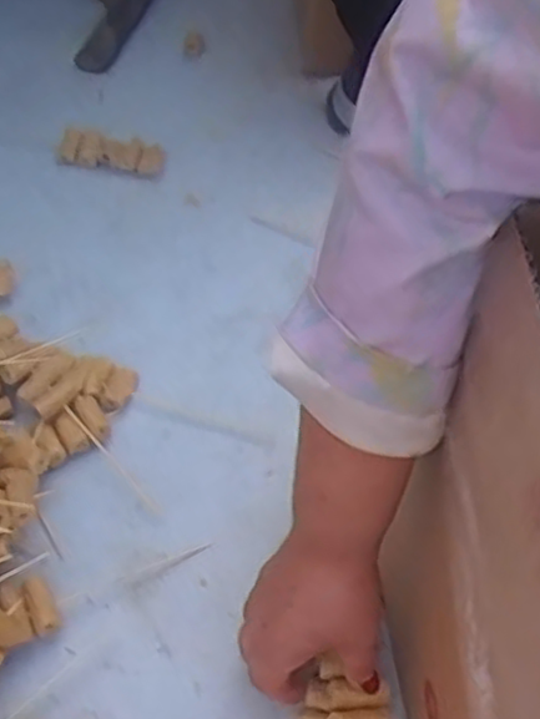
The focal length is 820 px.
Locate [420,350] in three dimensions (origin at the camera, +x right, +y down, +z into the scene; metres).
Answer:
(0.064, -0.003, 0.352)

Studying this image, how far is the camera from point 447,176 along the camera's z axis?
30.0cm

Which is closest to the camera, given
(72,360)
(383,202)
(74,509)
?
(383,202)

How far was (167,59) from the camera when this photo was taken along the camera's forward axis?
916 mm

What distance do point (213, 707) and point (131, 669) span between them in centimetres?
6.1

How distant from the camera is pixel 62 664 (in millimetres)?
528

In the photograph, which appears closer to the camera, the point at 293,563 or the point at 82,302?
the point at 293,563

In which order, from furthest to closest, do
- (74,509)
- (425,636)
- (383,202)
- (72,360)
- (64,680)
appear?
(72,360) → (74,509) → (64,680) → (425,636) → (383,202)

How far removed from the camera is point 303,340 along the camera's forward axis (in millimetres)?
376

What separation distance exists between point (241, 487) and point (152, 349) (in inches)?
6.05

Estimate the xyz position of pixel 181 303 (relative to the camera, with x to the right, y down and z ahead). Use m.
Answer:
(-0.080, -0.049, 0.743)

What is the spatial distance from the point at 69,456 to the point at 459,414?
1.135 ft

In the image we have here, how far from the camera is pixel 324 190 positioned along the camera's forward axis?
32.35 inches

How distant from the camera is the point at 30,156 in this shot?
816 millimetres

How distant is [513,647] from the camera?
306mm

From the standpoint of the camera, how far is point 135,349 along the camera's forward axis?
69.6 cm

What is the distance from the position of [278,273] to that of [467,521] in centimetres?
41.5

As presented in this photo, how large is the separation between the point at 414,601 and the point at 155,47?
2.303 feet

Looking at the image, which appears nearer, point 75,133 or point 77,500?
point 77,500

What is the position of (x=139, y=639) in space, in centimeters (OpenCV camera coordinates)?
(-9.0, 19.4, 54.5)

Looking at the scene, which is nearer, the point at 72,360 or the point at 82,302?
the point at 72,360

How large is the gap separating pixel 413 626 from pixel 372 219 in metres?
0.25

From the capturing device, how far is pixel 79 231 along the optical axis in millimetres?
783
